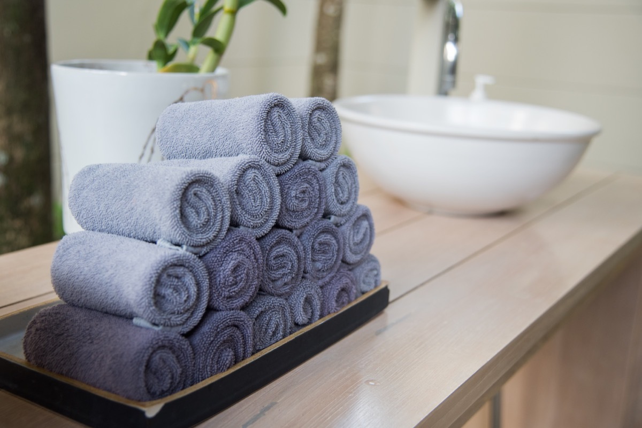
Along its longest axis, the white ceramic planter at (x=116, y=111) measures 206 millimeters.
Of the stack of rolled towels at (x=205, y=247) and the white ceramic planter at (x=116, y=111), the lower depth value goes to the stack of rolled towels.
